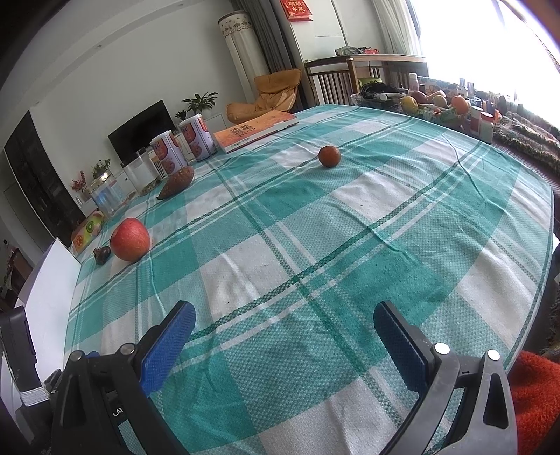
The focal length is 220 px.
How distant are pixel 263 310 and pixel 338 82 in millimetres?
2288

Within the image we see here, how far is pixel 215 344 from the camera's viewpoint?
0.497 feet

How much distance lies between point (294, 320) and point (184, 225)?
0.735ft

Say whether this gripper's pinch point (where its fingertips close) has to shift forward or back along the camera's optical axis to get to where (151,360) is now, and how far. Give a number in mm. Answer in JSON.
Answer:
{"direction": "back", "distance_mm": 67}

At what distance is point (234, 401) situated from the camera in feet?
0.380

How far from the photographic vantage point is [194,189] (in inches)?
15.15

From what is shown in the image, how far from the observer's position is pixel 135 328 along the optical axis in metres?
0.182

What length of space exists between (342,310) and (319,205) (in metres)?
0.129

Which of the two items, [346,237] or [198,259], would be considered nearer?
[346,237]

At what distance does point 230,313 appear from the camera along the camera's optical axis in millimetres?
170

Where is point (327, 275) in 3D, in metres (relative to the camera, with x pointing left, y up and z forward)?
(-0.036, -0.028, 0.171)

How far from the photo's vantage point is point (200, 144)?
1.586 ft

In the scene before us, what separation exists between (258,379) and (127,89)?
3.258 metres

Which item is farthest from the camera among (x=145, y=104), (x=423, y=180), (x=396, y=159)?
(x=145, y=104)

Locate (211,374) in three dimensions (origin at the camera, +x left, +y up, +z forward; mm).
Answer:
(54, -100, 133)

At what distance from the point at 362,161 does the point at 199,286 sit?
0.266m

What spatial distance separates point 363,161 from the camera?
0.282m

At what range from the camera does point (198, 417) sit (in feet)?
0.355

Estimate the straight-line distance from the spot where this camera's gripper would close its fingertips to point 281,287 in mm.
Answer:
47

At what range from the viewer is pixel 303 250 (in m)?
0.198

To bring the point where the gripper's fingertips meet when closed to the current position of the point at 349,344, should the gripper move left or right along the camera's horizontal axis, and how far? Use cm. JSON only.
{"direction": "right", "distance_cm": 4.3}

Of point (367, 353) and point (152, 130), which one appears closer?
point (367, 353)

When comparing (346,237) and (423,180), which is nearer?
(346,237)

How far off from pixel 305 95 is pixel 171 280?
2525mm

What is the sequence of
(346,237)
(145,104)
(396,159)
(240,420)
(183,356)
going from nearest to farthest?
(240,420) → (183,356) → (346,237) → (396,159) → (145,104)

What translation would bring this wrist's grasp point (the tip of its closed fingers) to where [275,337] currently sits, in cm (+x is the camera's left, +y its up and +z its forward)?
(0.7, -3.3, 1.6)

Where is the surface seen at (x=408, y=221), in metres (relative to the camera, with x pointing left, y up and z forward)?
(-0.121, 0.019, 0.183)
